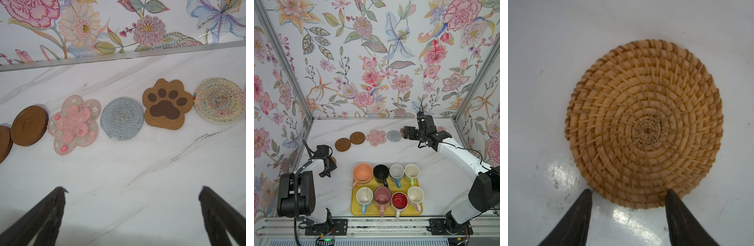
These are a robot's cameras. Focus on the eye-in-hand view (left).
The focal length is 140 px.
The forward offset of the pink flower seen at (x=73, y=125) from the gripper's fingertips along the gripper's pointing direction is 0.25 metres.
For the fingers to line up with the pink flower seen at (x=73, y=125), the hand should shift 0.15 metres left.
